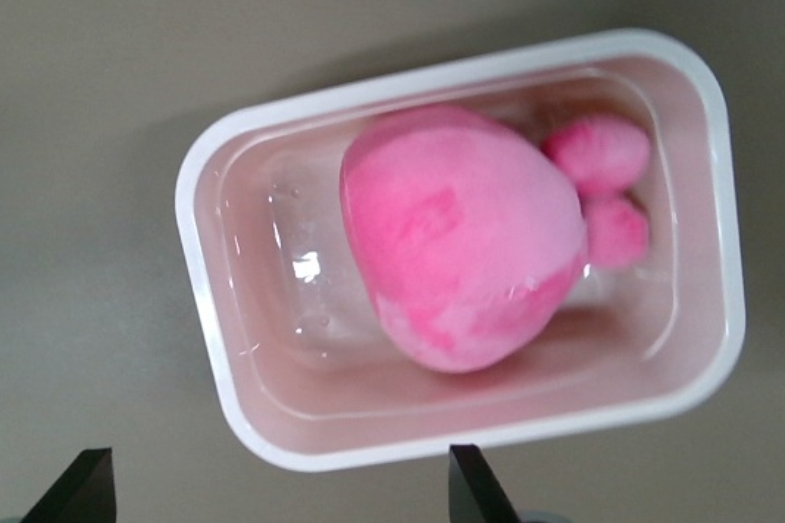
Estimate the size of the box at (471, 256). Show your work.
True span ≈ 34.3 cm
Edges: (199, 309), (734, 205)
Apparent span = sqrt((734 - 199)^2 + (309 - 205)^2) = 545 px
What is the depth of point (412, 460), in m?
0.523
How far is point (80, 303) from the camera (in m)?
0.515
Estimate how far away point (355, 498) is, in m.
0.533
